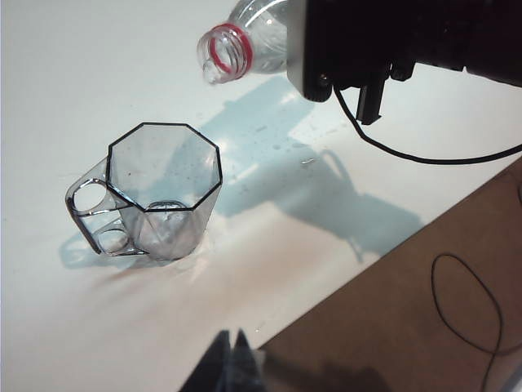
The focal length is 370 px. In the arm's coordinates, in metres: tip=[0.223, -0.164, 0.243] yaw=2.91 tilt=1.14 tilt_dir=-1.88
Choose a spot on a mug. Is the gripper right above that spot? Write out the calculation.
Mug: at (159, 192)
Going straight down, the gripper lands: below the picture
Gap right in the picture ≈ -0.063 m
Gap up in the picture ≈ 0.190 m
Picture right, in the arm's axes = (cos(yaw), sin(yaw)) = (cos(2.91), sin(2.91)) = (-0.973, 0.230)
Picture up, in the arm's axes = (-sin(yaw), cos(yaw)) = (-0.230, -0.973)
Move = gap right × picture right + gap up × picture up = -0.063 × (-0.973, 0.230) + 0.190 × (-0.230, -0.973) = (0.018, -0.199) m
New position = tip + move = (0.223, -0.164) + (0.018, -0.199) = (0.241, -0.363) m
Length of the move = √(0.018² + (-0.199)²) = 0.200 m
Lined up (within 0.02 m)? 0.200 ≥ 0.02, so no
